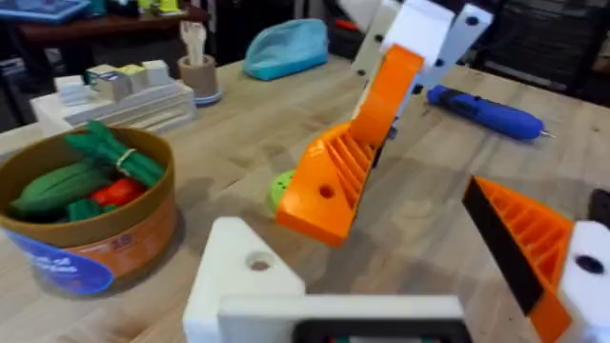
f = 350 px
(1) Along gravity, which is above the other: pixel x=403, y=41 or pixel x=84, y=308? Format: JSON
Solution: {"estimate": "pixel x=403, y=41"}
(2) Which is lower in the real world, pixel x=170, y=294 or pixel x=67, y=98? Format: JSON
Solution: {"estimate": "pixel x=170, y=294"}
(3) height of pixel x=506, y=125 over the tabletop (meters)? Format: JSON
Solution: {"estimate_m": 0.022}
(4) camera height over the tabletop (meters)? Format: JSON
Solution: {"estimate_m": 0.286}
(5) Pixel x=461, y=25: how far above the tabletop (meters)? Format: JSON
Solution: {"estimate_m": 0.236}
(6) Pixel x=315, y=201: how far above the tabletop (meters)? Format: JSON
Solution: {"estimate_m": 0.169}
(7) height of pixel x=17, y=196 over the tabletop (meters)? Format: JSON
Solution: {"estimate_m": 0.072}
